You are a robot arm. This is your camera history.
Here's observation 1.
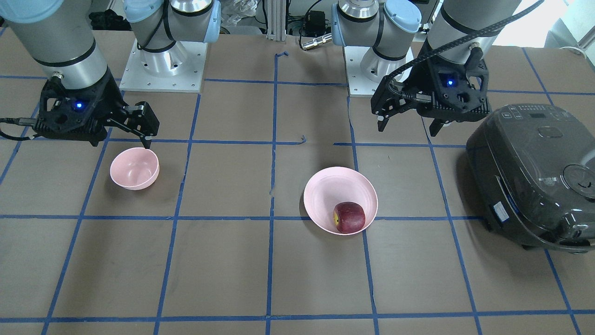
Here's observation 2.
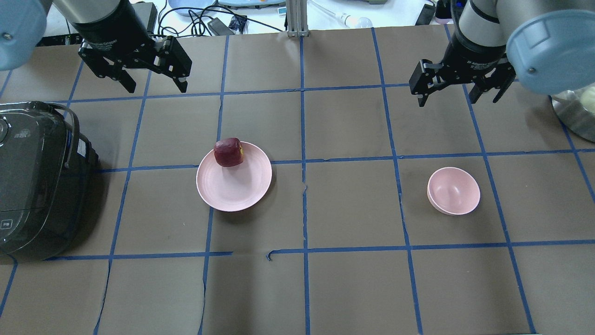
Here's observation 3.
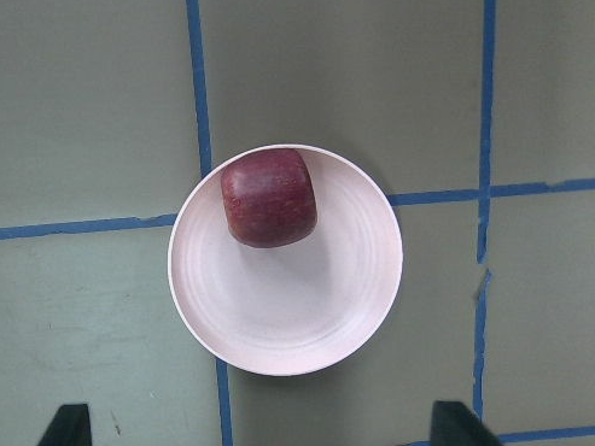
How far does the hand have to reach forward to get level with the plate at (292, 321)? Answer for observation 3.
336 mm
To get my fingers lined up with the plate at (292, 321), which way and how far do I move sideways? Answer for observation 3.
Right 46 mm
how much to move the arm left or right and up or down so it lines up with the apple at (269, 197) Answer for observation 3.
Right 19 mm, then up 46 mm
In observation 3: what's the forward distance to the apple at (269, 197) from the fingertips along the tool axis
259 mm
